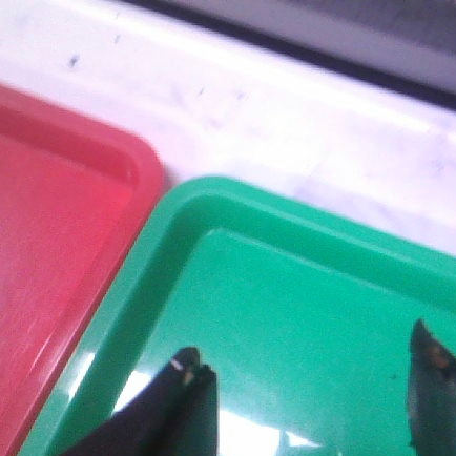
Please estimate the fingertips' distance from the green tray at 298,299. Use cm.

It measures 18.8 cm.

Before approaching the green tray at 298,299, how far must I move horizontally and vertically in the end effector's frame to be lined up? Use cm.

The gripper should go 0.5 cm left and 6.9 cm down.

